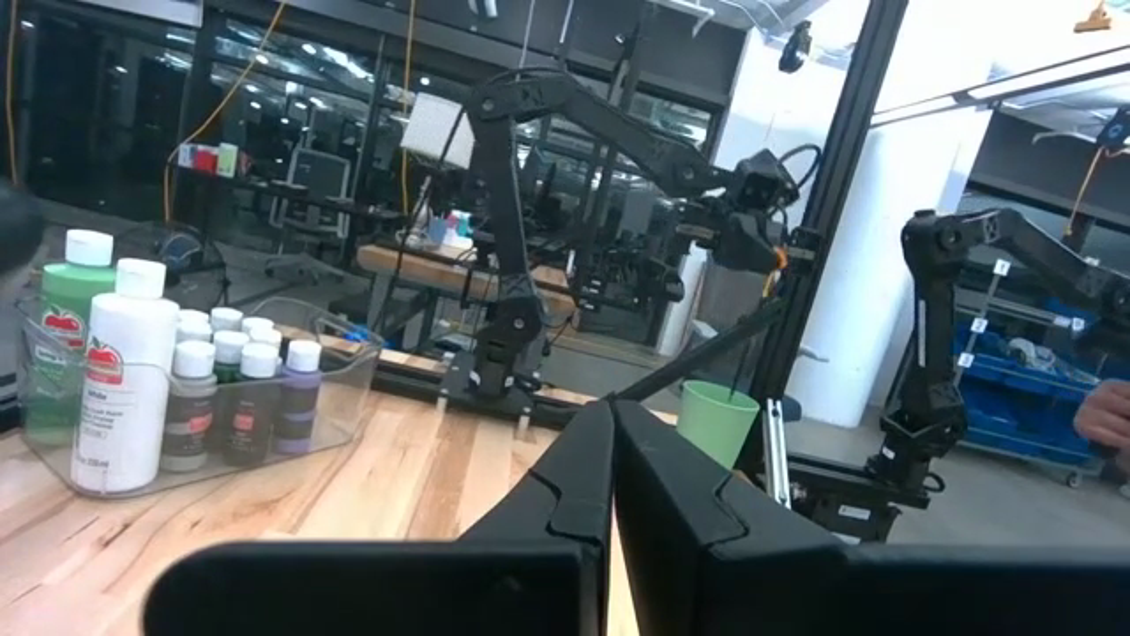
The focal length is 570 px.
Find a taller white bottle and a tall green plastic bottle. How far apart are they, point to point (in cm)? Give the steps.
Taller white bottle: at (131, 341), depth ≈ 37.7 cm
Tall green plastic bottle: at (80, 276), depth ≈ 41.5 cm
Offset across the image ≈ 8.2 cm
Depth offset = 41.5 − 37.7 = 3.8 cm
Total distance = √(offset across the image² + depth offset²) = √(8.2² + 3.8²) = 9.0 cm
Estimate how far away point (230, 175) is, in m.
3.789
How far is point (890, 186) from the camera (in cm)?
373.4
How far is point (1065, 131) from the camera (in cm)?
402.0
